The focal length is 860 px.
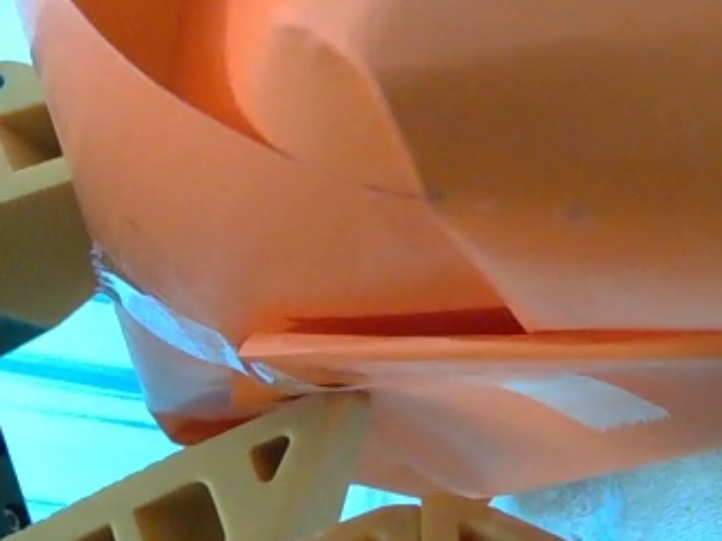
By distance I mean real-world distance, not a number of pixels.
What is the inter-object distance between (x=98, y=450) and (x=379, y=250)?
27.32 inches

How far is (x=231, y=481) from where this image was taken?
0.12 m

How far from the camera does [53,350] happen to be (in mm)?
695

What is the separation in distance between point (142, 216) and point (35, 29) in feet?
0.06

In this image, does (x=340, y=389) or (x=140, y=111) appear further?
(x=340, y=389)

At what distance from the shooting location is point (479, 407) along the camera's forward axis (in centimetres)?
11.5

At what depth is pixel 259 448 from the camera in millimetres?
118

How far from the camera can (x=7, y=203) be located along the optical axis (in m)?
0.13

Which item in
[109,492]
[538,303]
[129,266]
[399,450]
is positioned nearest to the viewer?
[538,303]

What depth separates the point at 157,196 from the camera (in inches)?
2.96

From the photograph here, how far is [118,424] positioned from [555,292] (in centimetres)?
69.3

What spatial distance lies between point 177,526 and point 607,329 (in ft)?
0.24

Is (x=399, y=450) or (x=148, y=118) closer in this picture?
(x=148, y=118)

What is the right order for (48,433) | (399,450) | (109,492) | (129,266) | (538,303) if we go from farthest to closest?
1. (48,433)
2. (399,450)
3. (109,492)
4. (129,266)
5. (538,303)

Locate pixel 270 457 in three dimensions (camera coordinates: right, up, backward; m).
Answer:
(-0.012, -0.026, -0.120)

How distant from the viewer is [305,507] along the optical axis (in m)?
0.12

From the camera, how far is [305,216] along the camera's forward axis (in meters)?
0.07

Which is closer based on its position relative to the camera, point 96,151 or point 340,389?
point 96,151

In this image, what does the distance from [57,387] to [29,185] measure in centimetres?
60.5

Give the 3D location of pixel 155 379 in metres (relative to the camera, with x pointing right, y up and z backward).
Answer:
(-0.034, -0.018, -0.145)

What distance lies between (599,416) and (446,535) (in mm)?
30

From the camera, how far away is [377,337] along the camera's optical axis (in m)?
0.08

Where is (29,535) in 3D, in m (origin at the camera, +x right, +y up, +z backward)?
(-0.042, -0.033, -0.112)
